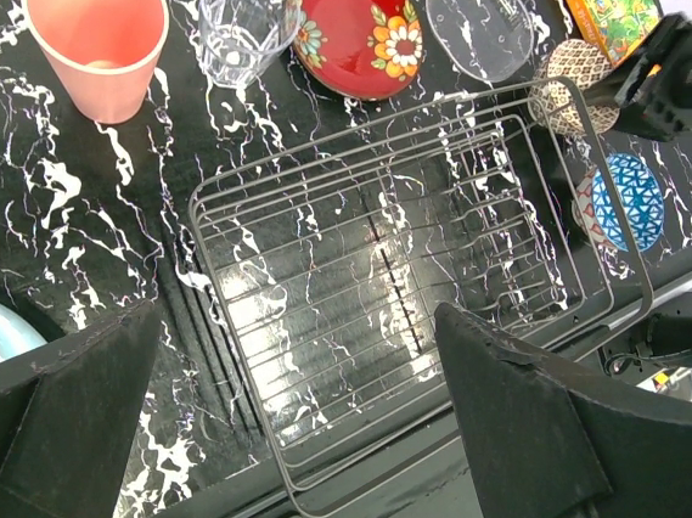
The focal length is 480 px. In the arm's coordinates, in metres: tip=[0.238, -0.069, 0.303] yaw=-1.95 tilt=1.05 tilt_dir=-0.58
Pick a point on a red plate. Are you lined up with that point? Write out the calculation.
Red plate: at (358, 41)
Going straight down, the gripper lands at: (190, 311)
Offset right in the image ≈ 0.160 m
Offset up in the image ≈ 0.290 m
Image right, in the arm's axes = (cos(yaw), sin(yaw)) = (cos(-1.95), sin(-1.95)) = (-0.370, -0.929)
Image up, in the arm's axes = (-sin(yaw), cos(yaw)) = (0.929, -0.370)
Move = offset right × image right + offset up × image up = 0.160 × (-0.370, -0.929) + 0.290 × (0.929, -0.370) = (0.210, -0.256) m
Target = tip + move = (0.238, -0.069) + (0.210, -0.256) = (0.448, -0.325) m
Distance to move = √(0.210² + (-0.256)²) = 0.331 m
Lined up (within 0.02 m)? 0.331 ≥ 0.02, so no
